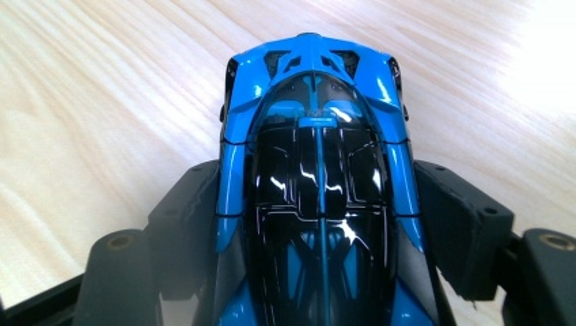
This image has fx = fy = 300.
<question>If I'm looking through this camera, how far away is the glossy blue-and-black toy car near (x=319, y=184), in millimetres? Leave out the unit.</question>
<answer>74</answer>
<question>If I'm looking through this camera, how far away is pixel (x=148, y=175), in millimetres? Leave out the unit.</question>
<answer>136</answer>
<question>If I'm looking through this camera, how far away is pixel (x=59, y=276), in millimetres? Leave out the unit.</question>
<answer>120</answer>
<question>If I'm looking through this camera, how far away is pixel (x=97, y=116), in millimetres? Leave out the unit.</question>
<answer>148</answer>
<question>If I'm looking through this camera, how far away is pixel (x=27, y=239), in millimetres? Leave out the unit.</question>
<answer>126</answer>
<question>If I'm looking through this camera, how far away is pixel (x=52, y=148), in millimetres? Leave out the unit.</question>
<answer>142</answer>
